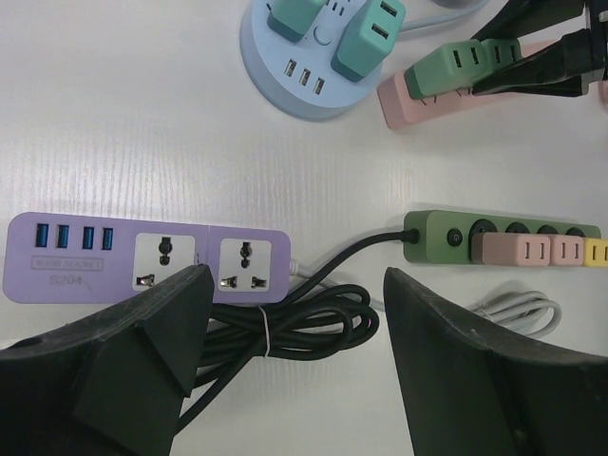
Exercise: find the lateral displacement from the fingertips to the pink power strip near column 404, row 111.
0.080 m to the right

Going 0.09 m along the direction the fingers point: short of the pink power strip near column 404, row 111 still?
yep

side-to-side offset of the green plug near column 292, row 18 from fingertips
0.008 m to the left

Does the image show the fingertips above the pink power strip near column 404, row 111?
nope

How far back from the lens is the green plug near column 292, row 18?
0.235 m

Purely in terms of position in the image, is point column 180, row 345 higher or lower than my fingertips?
lower

